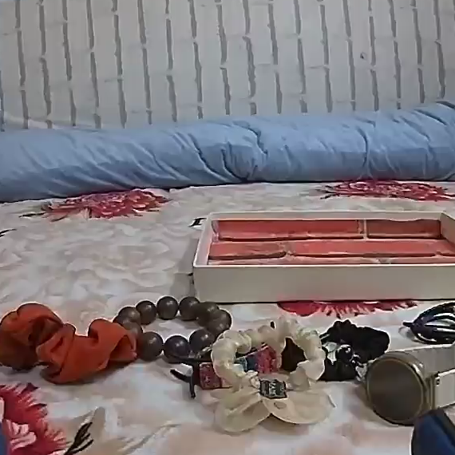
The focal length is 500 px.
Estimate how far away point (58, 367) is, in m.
0.306
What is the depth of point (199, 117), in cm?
147.1
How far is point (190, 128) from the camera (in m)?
1.133
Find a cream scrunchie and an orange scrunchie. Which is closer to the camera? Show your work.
Cream scrunchie: at (302, 403), depth ≈ 26.2 cm
Orange scrunchie: at (31, 334), depth ≈ 30.5 cm
Comparison: 26.2 < 30.5
Closer: cream scrunchie
